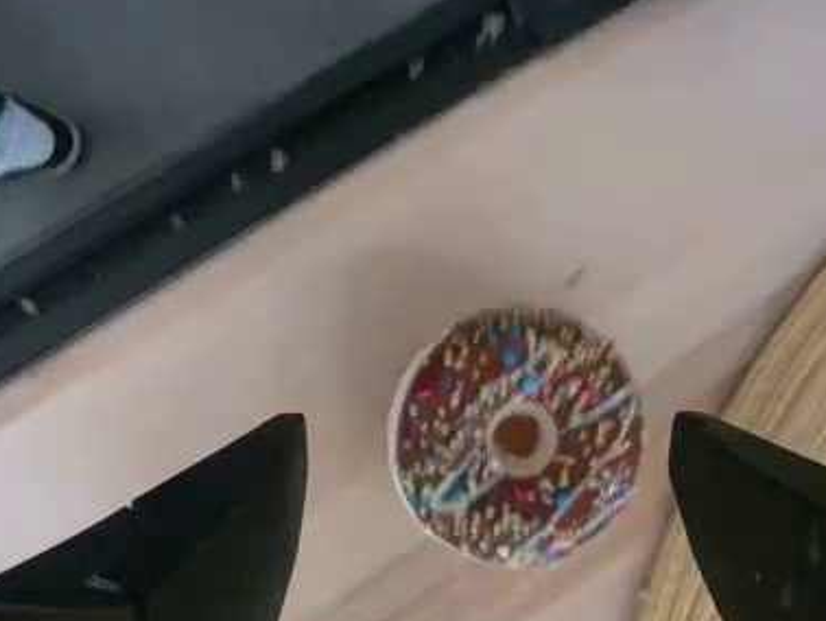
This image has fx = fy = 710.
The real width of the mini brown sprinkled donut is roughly 4.7 cm.
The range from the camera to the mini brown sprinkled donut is 12.9 cm.
